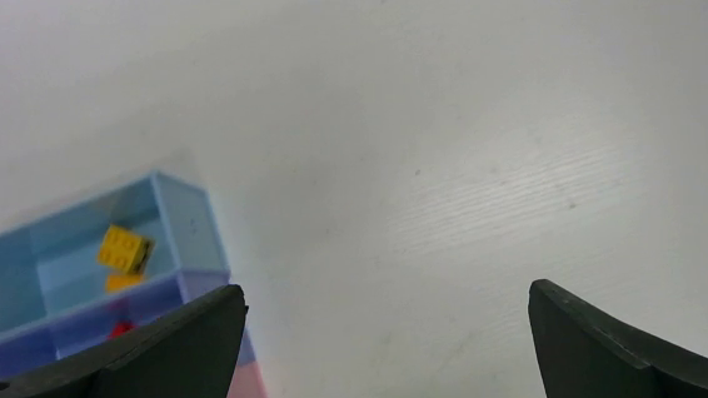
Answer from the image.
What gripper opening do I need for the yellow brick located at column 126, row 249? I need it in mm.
The real width of the yellow brick located at column 126, row 249 is roughly 35 mm.
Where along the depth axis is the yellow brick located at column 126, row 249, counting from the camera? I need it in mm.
The yellow brick located at column 126, row 249 sits 392 mm from the camera.
